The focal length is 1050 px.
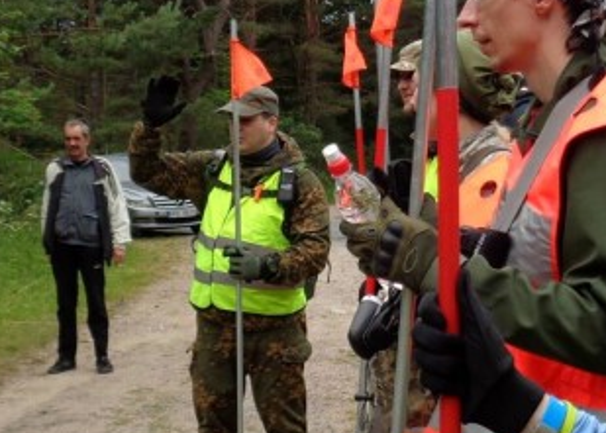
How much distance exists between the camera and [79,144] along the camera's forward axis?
936 centimetres

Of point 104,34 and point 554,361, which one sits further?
point 104,34

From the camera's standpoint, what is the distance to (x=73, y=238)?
360 inches

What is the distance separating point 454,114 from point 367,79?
34449mm

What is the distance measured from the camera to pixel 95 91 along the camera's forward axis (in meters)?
31.6

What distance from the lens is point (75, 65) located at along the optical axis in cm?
2567

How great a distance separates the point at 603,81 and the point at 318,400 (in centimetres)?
626

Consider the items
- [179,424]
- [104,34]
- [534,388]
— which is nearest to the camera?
[534,388]

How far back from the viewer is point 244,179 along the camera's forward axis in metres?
5.25

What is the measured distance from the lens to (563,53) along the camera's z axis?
2226 millimetres

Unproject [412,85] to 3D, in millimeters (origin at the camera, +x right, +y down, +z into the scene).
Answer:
(456, -546, 4319)

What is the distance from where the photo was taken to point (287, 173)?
516cm

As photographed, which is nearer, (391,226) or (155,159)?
(391,226)

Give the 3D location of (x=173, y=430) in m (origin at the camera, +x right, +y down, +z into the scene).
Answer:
(-0.88, 1.47, 7.45)

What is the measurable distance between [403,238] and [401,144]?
14971mm

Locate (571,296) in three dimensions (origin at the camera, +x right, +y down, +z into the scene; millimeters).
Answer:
(485, 146, 1868)

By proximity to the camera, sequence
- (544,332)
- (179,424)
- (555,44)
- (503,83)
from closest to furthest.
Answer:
1. (544,332)
2. (555,44)
3. (503,83)
4. (179,424)

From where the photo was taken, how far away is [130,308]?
12.7 meters

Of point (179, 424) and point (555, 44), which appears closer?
point (555, 44)

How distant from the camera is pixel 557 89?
218 centimetres

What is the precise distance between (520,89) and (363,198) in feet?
2.29

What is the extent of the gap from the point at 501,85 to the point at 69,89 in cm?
2738

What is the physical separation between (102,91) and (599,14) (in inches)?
1206
